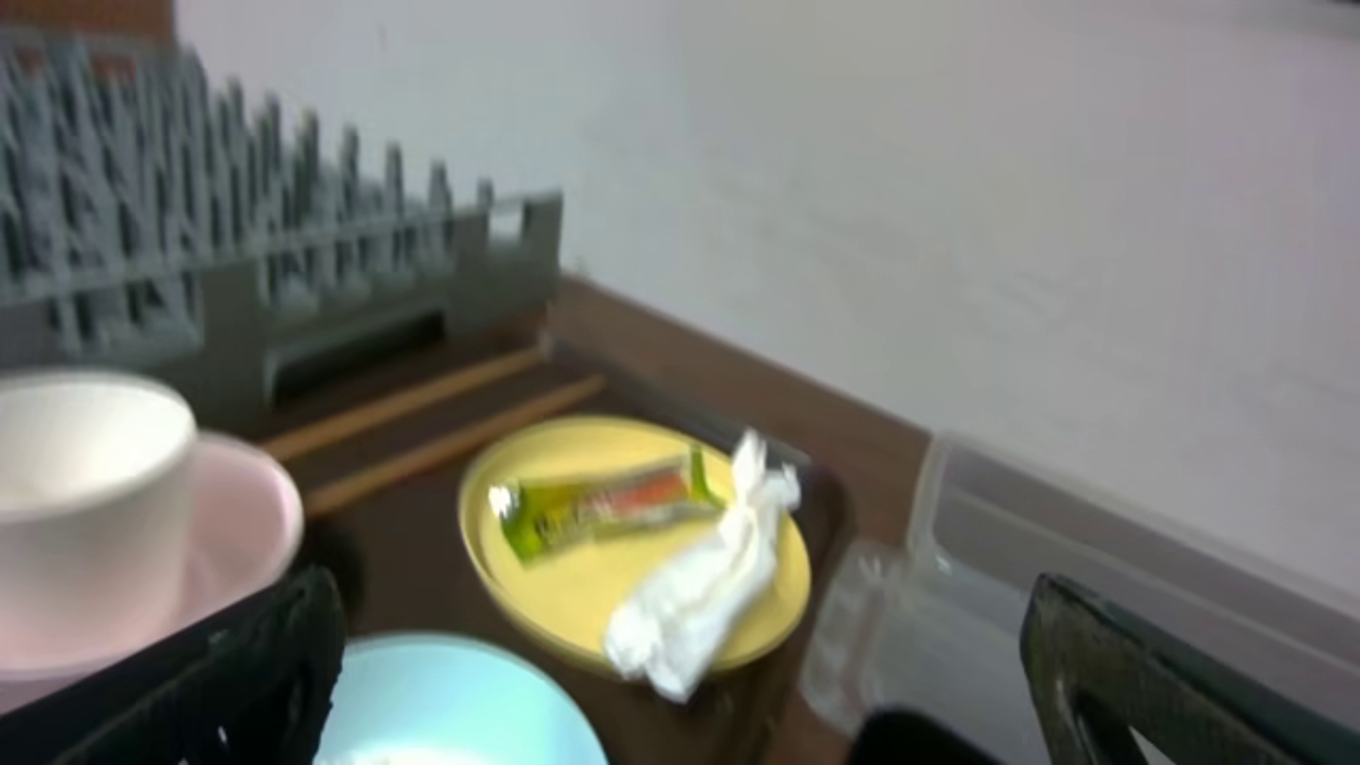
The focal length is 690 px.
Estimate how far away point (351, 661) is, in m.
0.230
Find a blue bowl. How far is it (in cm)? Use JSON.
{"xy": [440, 702], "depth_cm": 24.4}
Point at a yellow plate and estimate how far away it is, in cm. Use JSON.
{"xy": [559, 593], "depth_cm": 33.3}
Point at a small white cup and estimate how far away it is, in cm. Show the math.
Position in the image: (96, 426)
Edges: (97, 372), (97, 638)
Apparent span = 638 - 372 = 266 px
Actual span: about 9.3 cm
Depth = focal length * actual span / apparent span = 690 * 9.3 / 266 = 24.1 cm
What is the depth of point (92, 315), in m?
0.298
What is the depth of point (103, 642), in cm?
22.9
